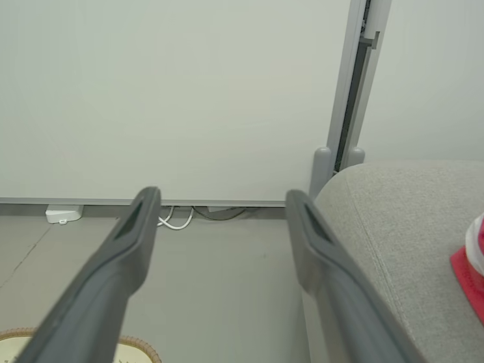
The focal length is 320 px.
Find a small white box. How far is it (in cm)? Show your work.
Position in the image: (62, 214)
Endpoints: (45, 214), (81, 214)
Size in pixels = 81 - 45 = 36 px
Physical size ≈ 9.9 cm
Depth = focal length * physical size / size in pixels = 320 * 9.9 / 36 = 88.0 cm
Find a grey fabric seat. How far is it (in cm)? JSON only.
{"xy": [400, 207], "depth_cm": 37.5}
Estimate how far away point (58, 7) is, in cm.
62.0
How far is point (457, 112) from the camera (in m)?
0.70
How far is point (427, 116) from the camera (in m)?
0.71
